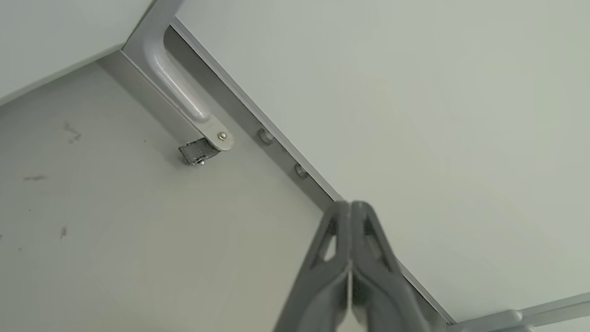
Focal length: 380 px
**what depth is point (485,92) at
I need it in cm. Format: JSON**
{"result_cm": 55.7}

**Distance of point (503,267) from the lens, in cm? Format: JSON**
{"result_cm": 73.1}

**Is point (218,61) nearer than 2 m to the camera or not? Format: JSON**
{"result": true}

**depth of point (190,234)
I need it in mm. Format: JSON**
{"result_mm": 589}

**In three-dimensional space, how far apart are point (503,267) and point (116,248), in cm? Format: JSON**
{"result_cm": 71.6}

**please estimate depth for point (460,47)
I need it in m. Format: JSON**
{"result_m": 0.534}

